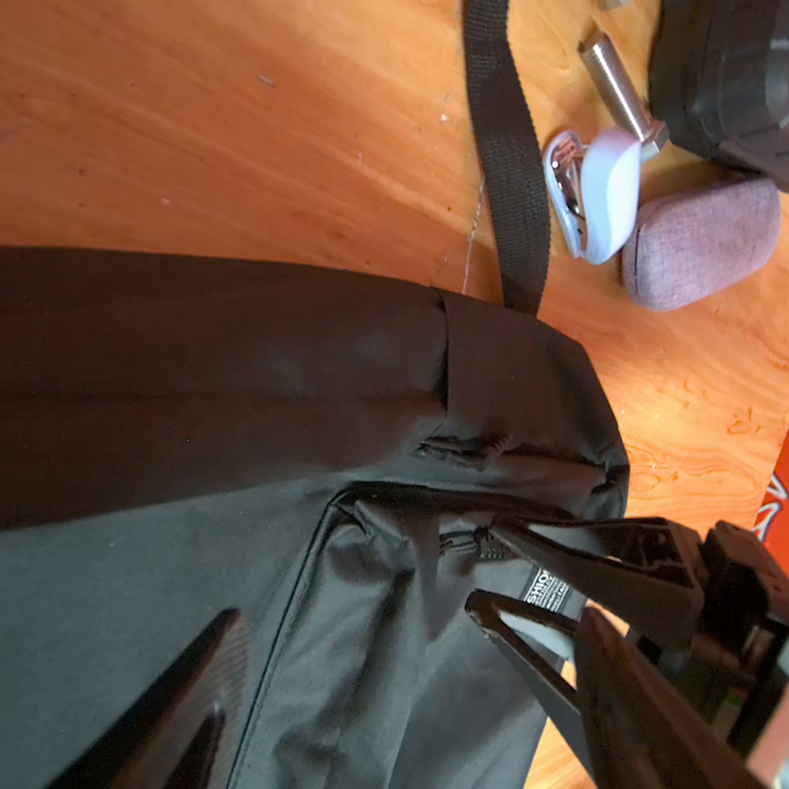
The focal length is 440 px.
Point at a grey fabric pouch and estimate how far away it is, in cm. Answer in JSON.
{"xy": [701, 238], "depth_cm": 26.2}
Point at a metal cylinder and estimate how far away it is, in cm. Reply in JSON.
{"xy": [621, 89], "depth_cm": 22.2}
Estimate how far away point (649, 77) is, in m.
0.251
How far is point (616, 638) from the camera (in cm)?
8.1
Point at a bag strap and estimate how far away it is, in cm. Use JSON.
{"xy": [507, 158], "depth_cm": 20.3}
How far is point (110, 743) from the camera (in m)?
0.061
